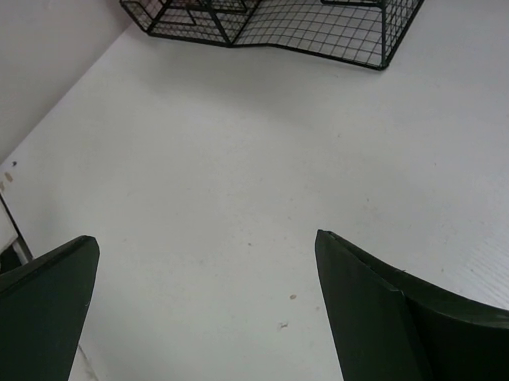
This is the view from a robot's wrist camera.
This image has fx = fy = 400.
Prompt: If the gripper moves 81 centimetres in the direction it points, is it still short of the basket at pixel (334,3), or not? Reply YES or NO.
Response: NO

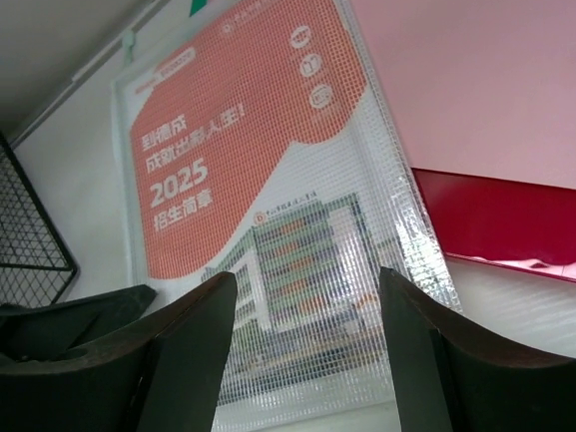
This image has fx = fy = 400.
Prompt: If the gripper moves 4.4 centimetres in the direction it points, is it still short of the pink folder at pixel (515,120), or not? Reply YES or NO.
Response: YES

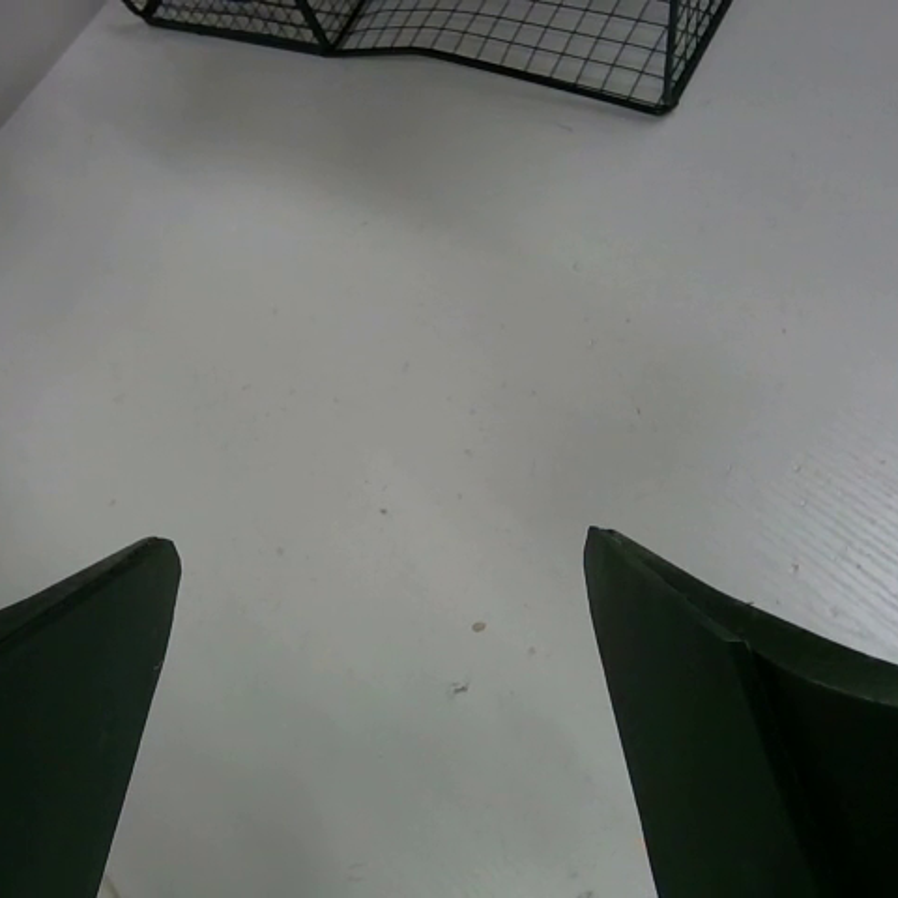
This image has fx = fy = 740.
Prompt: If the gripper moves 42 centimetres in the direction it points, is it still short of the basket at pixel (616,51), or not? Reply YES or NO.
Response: NO

